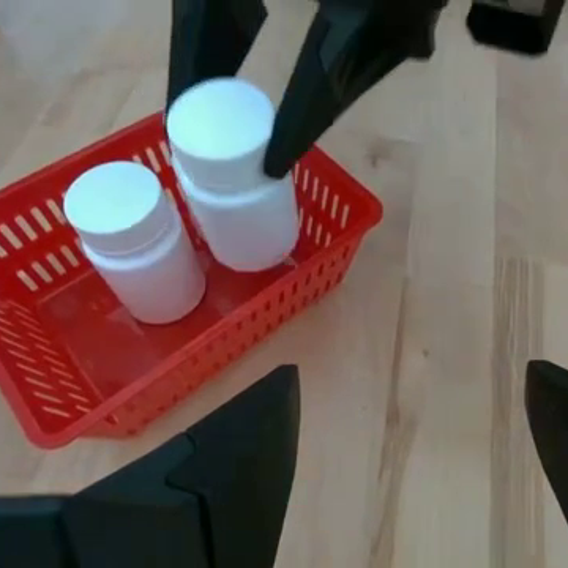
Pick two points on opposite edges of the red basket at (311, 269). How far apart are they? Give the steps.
True size: about 11.4 cm
Opposite edges: (100, 141), (229, 363)
Apparent size = sqrt((229 - 100)^2 + (363 - 141)^2) = 257 px
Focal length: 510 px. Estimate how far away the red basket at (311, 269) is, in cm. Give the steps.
Distance from the camera = focal length * true size / apparent size = 510 * 11.4 / 257 = 22.6 cm
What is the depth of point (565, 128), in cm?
33.0
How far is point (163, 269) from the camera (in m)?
0.21
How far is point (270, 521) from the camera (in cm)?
8.4
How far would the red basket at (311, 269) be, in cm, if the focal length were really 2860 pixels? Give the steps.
Distance from the camera = focal length * true size / apparent size = 2860 * 11.4 / 257 = 126.9 cm
